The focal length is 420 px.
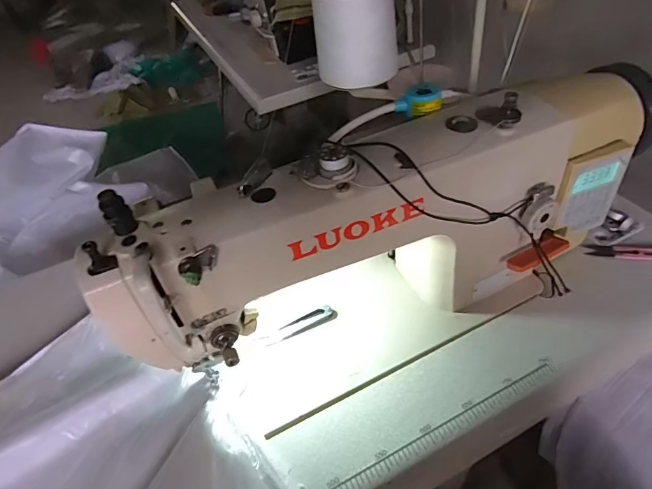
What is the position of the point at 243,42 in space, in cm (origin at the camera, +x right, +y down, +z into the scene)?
(-26.1, -64.6, 135.0)

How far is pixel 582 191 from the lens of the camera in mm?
439

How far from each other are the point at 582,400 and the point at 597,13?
2.367 ft

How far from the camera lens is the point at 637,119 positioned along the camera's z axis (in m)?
0.432

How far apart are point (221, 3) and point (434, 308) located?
5.324 ft

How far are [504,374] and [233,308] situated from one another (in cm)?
29.4

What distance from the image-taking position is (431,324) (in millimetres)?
494

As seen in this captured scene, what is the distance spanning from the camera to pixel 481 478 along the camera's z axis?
101.2cm

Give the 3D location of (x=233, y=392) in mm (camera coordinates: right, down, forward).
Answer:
(-102, 164, 467)

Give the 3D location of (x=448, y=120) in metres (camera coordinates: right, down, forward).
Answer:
(0.120, -0.121, 0.398)

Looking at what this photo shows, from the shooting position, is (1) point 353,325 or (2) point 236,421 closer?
(2) point 236,421

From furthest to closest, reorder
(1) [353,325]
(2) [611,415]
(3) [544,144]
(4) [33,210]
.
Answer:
1. (4) [33,210]
2. (2) [611,415]
3. (1) [353,325]
4. (3) [544,144]

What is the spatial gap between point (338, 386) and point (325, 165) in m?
0.247

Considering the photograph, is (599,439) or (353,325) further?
(599,439)

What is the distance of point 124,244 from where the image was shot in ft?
1.074

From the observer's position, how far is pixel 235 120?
2.473m

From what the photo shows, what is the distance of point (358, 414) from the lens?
0.430m

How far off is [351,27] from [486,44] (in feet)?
0.781

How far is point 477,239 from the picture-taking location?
0.433m

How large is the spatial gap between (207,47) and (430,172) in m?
1.385

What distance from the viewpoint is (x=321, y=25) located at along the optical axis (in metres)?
0.754

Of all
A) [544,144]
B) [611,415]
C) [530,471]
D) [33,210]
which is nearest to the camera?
[544,144]
